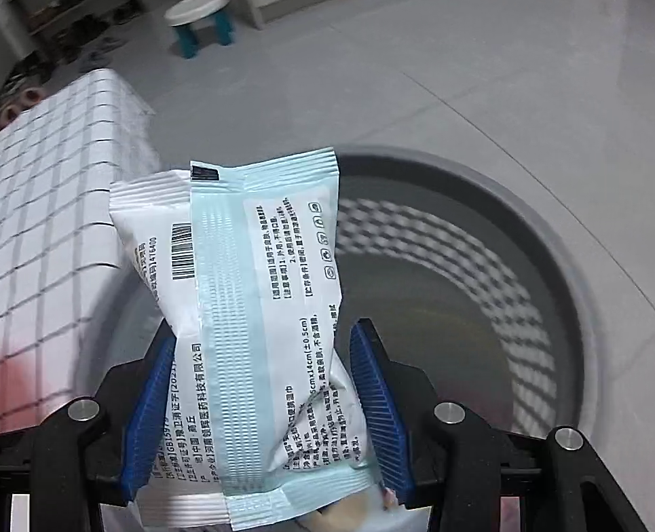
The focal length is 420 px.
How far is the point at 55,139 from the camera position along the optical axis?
1.346 ft

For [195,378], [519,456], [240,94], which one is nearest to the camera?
[519,456]

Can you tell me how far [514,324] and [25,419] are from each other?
0.31 metres

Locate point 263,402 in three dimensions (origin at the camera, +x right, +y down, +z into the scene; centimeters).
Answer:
(-1.5, 3.4, 9.8)

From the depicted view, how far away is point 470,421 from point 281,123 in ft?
3.57

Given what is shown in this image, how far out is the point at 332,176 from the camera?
0.13 m

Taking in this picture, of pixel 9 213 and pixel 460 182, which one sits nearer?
pixel 460 182

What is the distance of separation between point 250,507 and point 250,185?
9.5 cm

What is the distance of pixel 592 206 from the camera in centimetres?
72.1

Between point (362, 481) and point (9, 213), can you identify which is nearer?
point (362, 481)

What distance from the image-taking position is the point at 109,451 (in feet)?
0.21

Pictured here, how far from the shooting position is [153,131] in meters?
1.21

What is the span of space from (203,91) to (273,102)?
12.51 inches

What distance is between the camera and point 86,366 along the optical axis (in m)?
0.19

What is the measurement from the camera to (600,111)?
2.831 ft

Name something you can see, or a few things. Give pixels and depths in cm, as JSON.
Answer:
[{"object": "basket", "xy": [562, 248], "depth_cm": 18.3}, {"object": "slick wipes packet", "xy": [257, 315], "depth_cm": 10.2}]

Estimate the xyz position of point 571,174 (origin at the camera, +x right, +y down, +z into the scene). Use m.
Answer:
(0.535, -0.183, 0.776)

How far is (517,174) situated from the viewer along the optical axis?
80.7 centimetres
